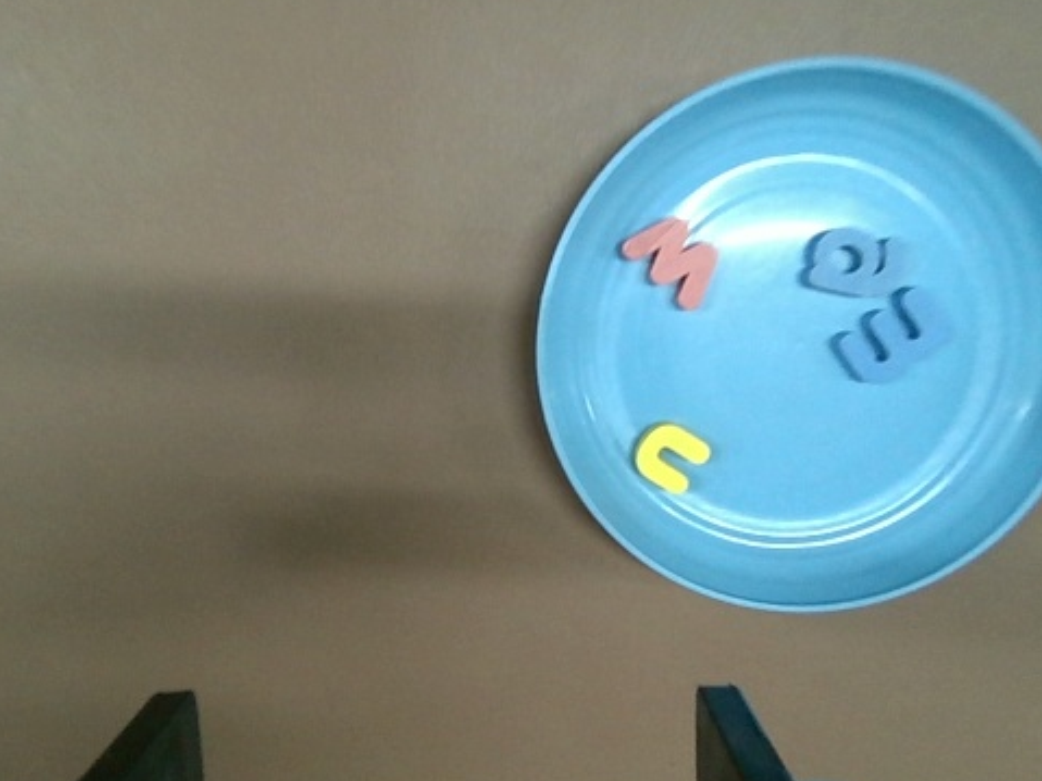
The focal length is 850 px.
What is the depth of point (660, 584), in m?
0.339
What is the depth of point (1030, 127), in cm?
30.0
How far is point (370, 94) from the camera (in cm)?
30.6
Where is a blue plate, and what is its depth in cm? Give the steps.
Position in the image: (821, 312)
Opposite edges: (821, 59), (821, 608)
Size in pixels = 608 - 59 = 549 px
True size ≈ 19.5 cm
Depth = focal length * true size / size in pixels = 850 * 19.5 / 549 = 30.2 cm
